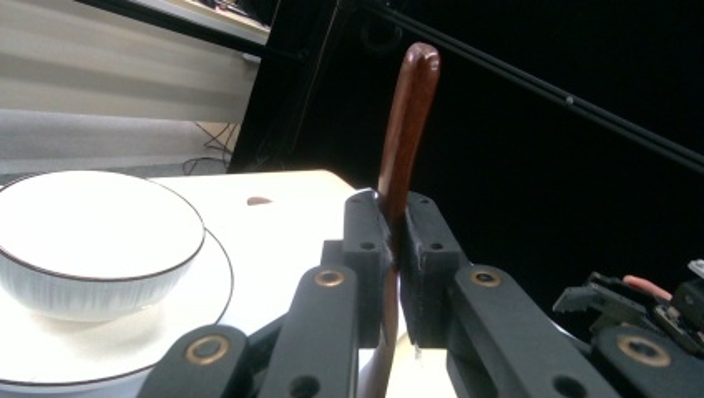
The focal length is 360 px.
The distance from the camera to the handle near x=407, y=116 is 83 millimeters.
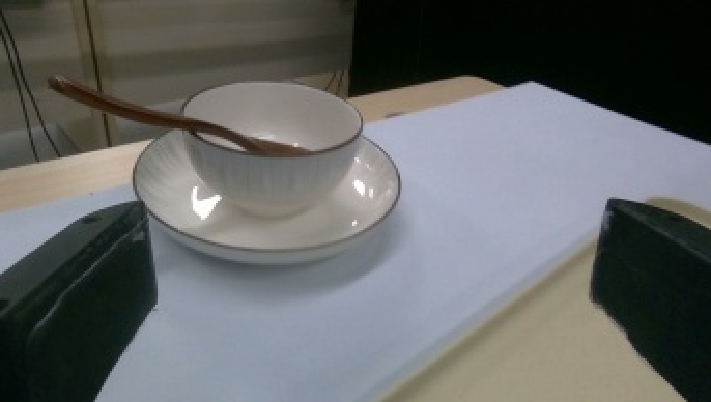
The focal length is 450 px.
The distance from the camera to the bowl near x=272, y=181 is 248 millimeters.
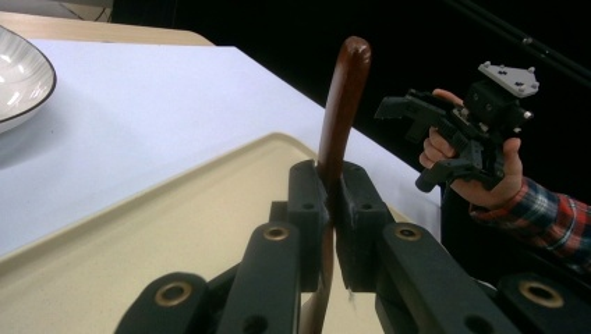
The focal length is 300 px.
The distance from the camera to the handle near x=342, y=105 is 82 millimeters.
